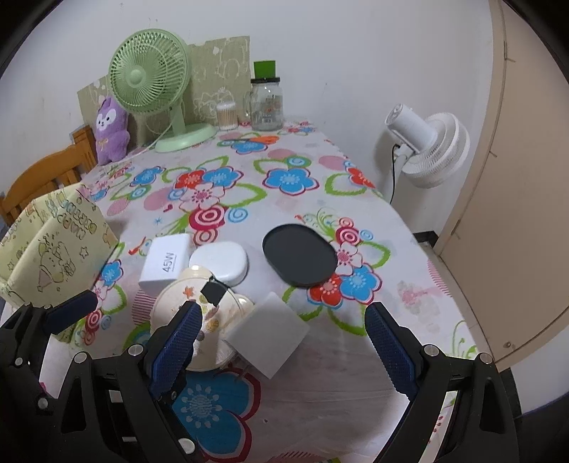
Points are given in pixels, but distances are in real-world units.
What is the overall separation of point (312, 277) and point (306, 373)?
75mm

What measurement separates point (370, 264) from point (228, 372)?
16.0 cm

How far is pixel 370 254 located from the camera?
212 mm

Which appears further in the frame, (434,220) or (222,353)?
(434,220)

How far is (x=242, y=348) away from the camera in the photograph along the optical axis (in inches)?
4.67

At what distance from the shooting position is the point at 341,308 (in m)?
0.172

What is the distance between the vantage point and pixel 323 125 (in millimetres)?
638

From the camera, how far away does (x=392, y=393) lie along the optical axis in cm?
11.7

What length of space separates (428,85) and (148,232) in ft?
3.165

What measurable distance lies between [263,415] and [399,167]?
2.400ft

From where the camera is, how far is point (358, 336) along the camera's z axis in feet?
0.504

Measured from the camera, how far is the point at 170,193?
308mm

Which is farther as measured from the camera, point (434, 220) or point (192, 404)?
point (434, 220)

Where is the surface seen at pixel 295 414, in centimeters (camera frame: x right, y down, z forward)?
(0.8, 11.4, 11.5)

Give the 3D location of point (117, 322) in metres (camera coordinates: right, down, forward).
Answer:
(-0.160, 0.075, 0.157)

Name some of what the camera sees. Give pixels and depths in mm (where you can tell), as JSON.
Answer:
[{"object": "white oval case", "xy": [221, 262], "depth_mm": 187}, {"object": "white floor fan", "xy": [427, 146], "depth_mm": 510}, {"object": "round cream tin", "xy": [178, 299]}, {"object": "yellow fabric box", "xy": [53, 249]}, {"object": "white block", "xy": [270, 335], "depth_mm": 129}, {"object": "wooden chair", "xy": [46, 178]}]

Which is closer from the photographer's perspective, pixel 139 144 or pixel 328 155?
pixel 328 155

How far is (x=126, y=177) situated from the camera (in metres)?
0.377
